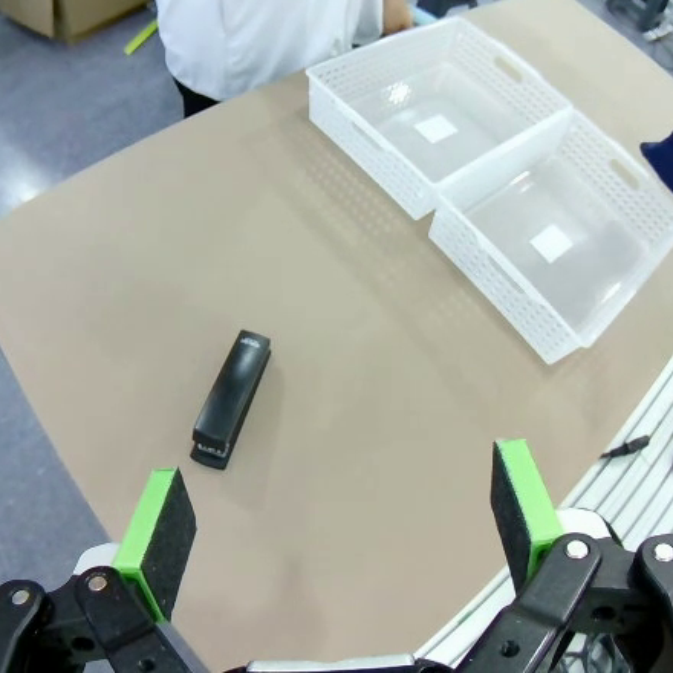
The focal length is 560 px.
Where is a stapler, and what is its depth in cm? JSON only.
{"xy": [233, 399], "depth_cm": 44.4}
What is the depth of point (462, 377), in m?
0.521
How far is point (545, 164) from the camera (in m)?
0.666
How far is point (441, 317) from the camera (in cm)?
54.9
